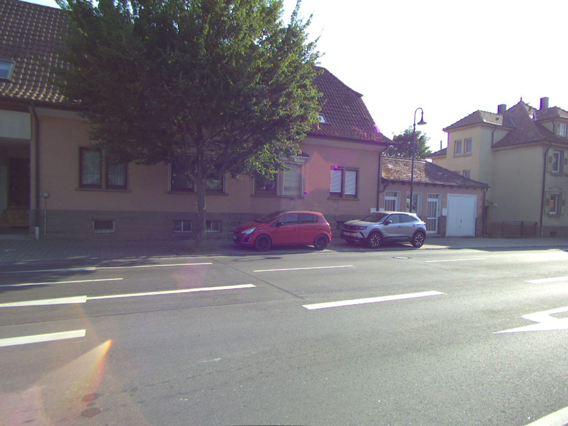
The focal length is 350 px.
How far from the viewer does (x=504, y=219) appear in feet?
89.6

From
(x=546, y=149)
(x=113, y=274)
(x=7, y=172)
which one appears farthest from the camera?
(x=546, y=149)

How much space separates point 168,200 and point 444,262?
10.7 metres

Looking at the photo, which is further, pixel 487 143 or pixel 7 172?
pixel 487 143

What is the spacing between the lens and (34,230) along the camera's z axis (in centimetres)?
1257

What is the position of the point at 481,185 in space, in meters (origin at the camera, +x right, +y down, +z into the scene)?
(12.70, -1.71, 23.03)

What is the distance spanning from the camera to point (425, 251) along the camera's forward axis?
44.7 ft

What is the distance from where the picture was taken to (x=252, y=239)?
12746mm

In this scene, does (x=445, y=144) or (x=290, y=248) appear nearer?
(x=290, y=248)

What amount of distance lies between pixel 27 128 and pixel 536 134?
30351 millimetres

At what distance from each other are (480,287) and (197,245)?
8783mm

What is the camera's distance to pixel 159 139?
1251 centimetres

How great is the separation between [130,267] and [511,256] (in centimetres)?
1271

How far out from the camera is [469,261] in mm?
10989

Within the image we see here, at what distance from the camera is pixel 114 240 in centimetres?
1303

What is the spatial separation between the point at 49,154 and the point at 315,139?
1145 cm

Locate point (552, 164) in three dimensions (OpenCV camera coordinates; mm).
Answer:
(20046, -3511, 26958)

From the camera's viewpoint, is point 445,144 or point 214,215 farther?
point 445,144

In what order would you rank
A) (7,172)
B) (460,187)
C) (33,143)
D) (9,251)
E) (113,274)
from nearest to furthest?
(113,274)
(9,251)
(33,143)
(7,172)
(460,187)

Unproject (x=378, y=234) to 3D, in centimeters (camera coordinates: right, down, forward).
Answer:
(409, 90, 1530)

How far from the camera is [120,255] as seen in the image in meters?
10.4

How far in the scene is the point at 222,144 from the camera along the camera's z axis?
13056mm

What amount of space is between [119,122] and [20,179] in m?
9.07
